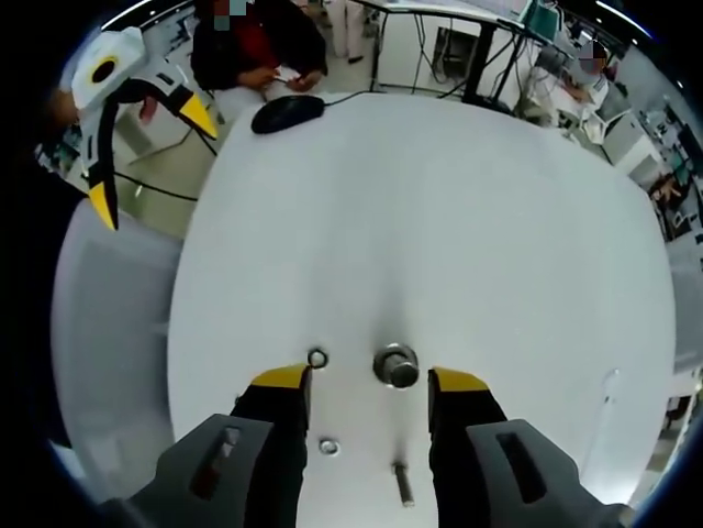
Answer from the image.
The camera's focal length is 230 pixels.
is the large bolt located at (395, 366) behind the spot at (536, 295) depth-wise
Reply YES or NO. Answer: NO
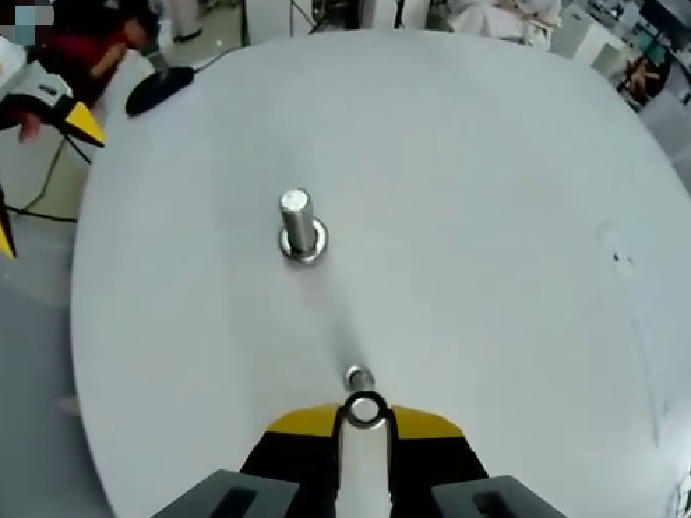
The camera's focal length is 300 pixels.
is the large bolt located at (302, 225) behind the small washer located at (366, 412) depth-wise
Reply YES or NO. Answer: YES
